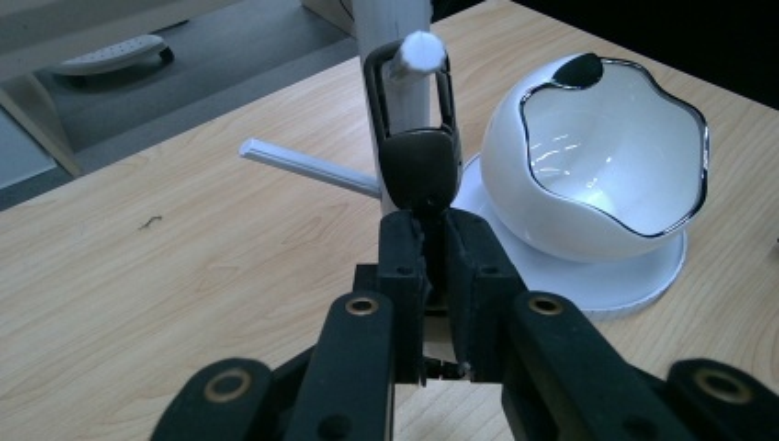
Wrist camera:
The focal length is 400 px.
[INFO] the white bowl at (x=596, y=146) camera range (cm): 29
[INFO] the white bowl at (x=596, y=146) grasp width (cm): 12
